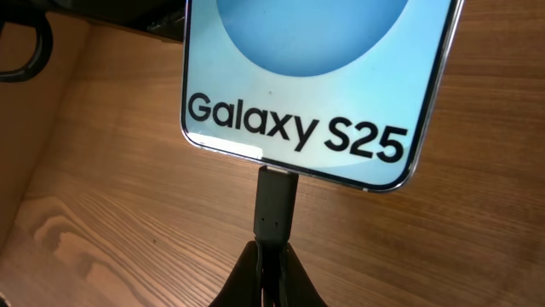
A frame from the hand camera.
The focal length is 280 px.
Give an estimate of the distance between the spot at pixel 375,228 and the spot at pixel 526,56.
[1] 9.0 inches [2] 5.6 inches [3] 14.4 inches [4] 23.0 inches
1
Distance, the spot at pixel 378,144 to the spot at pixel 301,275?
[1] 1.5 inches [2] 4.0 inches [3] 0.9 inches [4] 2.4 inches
1
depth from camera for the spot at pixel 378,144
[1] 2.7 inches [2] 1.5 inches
1
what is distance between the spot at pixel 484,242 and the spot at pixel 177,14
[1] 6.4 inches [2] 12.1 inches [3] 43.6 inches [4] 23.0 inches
2
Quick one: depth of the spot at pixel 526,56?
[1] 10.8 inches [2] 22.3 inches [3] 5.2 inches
1
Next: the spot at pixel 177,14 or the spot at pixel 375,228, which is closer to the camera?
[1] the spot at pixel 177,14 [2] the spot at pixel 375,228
1
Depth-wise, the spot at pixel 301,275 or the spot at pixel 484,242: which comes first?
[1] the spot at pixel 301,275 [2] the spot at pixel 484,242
1
